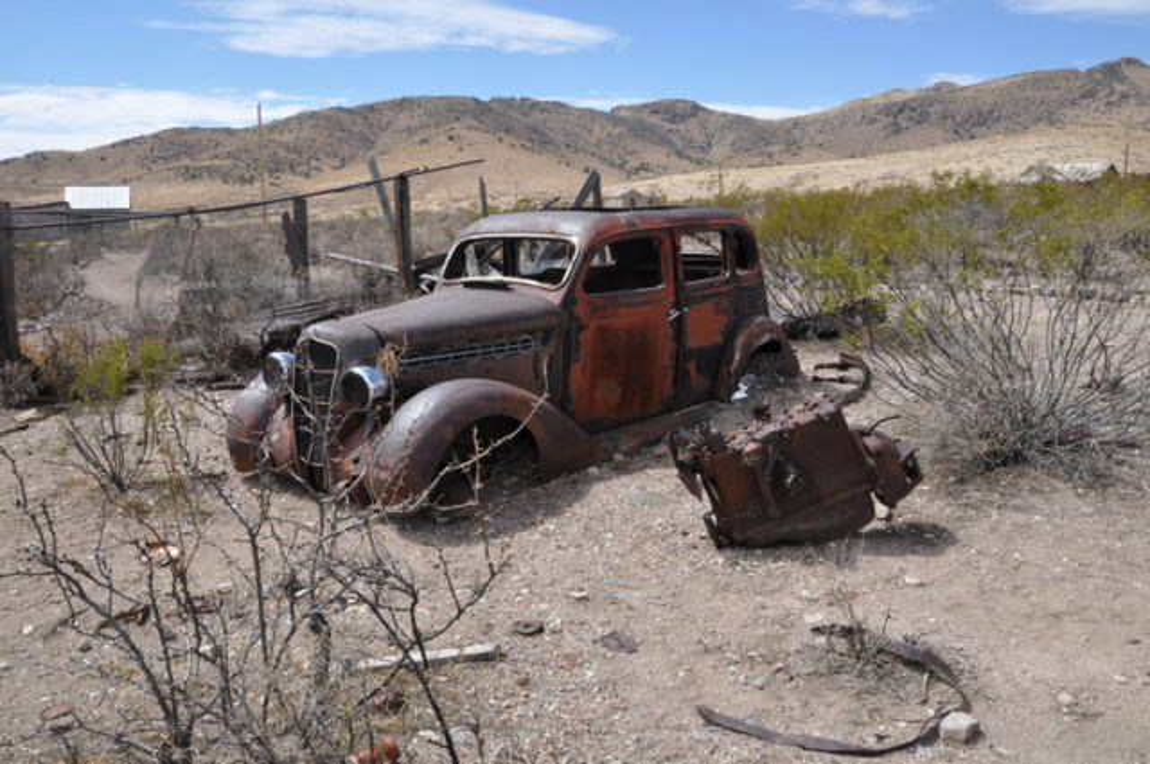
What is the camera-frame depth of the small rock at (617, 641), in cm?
345.1
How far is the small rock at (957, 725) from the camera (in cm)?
278.3
